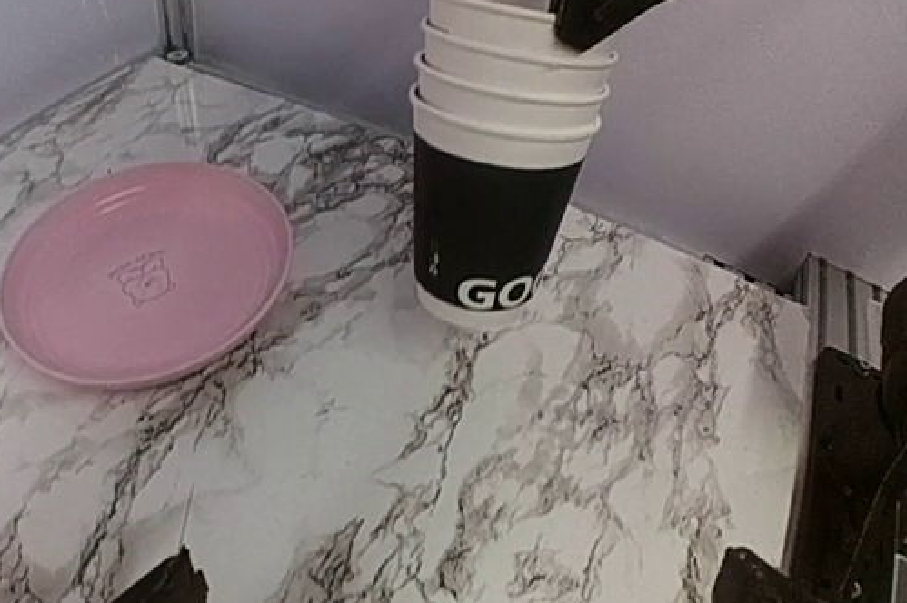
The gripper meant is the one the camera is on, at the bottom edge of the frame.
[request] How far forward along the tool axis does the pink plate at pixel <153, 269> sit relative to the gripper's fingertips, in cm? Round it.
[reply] 28
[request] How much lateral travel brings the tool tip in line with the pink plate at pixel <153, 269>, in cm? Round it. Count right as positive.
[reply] -20
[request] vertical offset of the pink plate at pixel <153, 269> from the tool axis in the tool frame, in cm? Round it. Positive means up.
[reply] -6
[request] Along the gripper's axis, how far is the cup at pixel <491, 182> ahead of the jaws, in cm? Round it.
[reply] 19
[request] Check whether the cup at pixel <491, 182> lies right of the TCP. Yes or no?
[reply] Yes.
